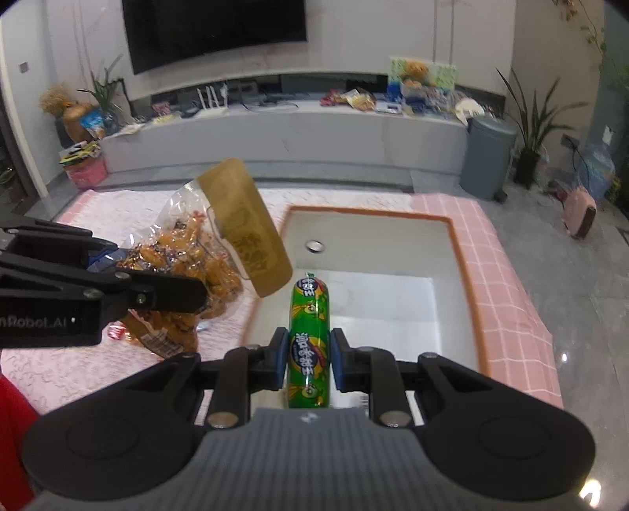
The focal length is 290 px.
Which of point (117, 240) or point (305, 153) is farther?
point (305, 153)

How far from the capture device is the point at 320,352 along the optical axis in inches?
4.94

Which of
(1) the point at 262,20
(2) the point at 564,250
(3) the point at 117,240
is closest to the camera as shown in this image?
(3) the point at 117,240

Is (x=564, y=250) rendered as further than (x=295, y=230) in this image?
Yes

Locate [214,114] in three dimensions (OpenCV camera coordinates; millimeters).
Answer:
(-556, -869, 1474)

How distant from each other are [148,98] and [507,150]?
7.566 ft

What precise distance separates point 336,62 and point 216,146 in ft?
2.809

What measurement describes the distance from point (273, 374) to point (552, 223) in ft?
5.497

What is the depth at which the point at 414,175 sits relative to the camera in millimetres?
1451

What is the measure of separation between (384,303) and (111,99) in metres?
2.318

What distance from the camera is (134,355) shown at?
0.352 m

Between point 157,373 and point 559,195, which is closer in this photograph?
point 157,373

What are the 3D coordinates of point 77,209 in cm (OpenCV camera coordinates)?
(-71.1, -17.3, 67.5)

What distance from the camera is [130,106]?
165.2 cm

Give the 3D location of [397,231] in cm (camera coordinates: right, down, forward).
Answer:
(11.2, -4.5, 36.9)

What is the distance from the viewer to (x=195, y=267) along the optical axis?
0.157m

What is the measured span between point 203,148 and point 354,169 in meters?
0.916

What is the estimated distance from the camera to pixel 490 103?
1308mm

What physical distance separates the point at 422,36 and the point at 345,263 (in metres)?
1.521

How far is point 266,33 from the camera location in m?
1.193

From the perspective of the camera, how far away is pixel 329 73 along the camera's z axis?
4.780ft

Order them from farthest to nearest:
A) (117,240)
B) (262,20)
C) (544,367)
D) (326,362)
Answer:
(262,20) → (117,240) → (544,367) → (326,362)

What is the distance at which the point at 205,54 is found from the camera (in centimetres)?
130.9
